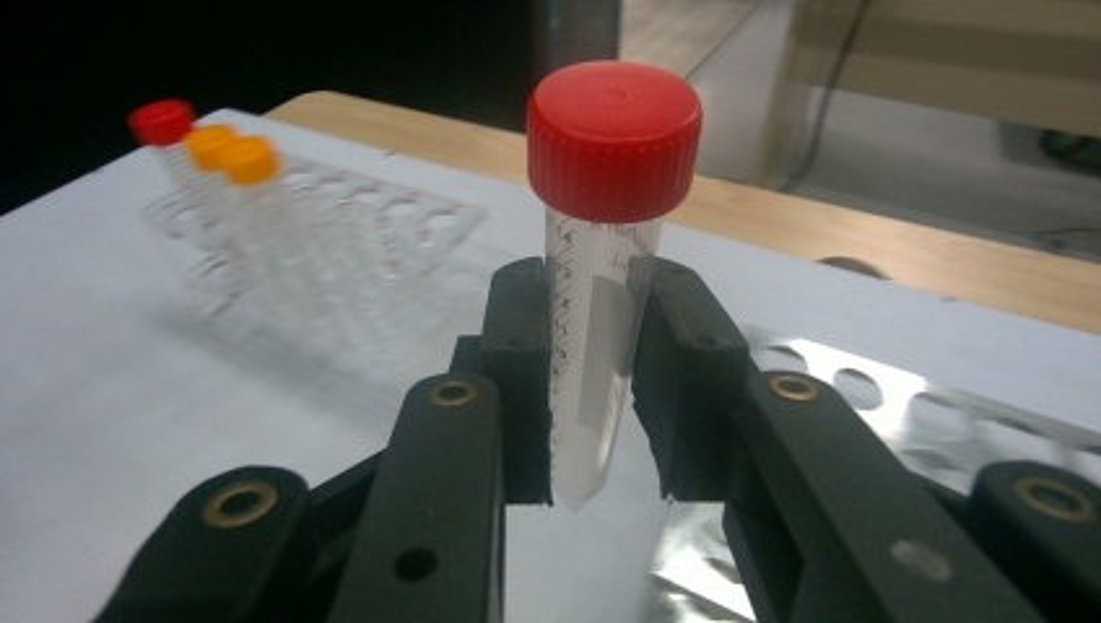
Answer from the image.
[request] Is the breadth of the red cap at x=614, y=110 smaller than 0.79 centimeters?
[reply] No.
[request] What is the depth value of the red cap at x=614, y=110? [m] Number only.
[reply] 0.062
